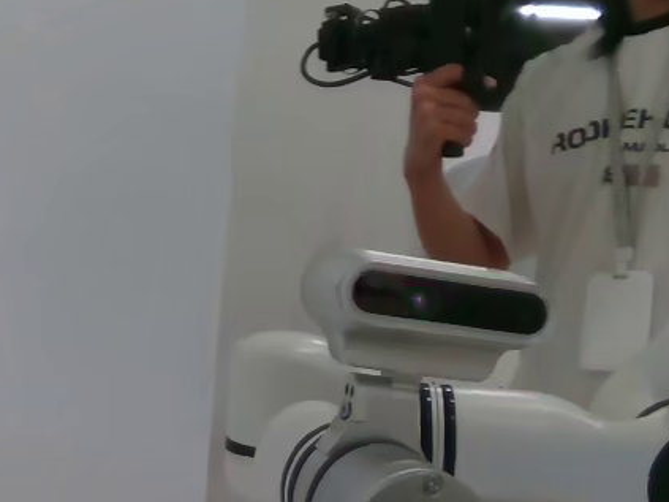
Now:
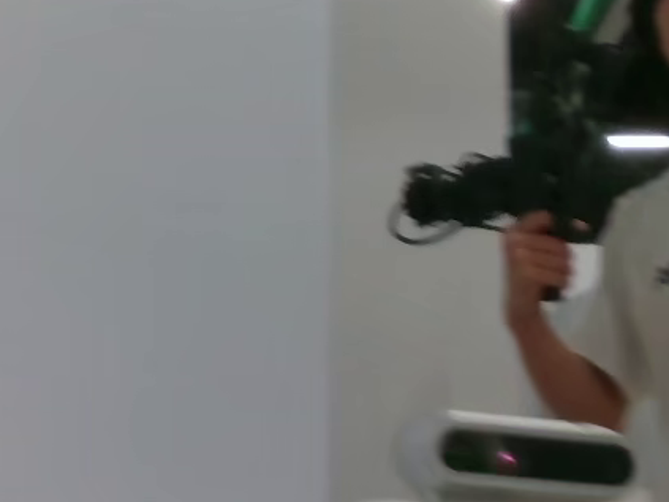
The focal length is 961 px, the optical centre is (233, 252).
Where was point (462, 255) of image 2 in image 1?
[367, 108]
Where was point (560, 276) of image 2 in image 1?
[464, 132]
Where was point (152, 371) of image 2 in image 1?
[46, 202]
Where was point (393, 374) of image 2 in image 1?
[288, 222]
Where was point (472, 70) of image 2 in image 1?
out of view
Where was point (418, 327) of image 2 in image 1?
[317, 177]
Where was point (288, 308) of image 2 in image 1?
[193, 146]
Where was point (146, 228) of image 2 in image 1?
[45, 49]
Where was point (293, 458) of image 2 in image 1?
[188, 299]
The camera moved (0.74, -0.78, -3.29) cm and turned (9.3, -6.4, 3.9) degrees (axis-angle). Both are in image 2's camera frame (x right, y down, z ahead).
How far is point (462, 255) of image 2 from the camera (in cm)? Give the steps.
Same point in image 1: (367, 108)
Lens distortion: small
With the camera's turn undone = (367, 108) rotated by (-9.3, 6.4, -3.9) degrees = (472, 251)
Parallax in x = 472 - 462 = 10 px
Pixels from centre = 472 - 233 = 239 px
Depth = (focal length · move right - pixels from centre · move ahead) / parallax = (961 · 0.74 - 239 · (-3.29)) / 10 = (711.14 - (-786.31)) / 10 = 1497.45 / 10 = 149.7 cm
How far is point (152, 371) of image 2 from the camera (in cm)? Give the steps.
Same point in image 1: (46, 202)
Lens distortion: small
With the camera's turn undone = (46, 202) rotated by (-9.3, 6.4, -3.9) degrees = (157, 367)
Parallax in x = 157 - 152 = 5 px, too small to triangulate
Depth ≈ 86.1 cm
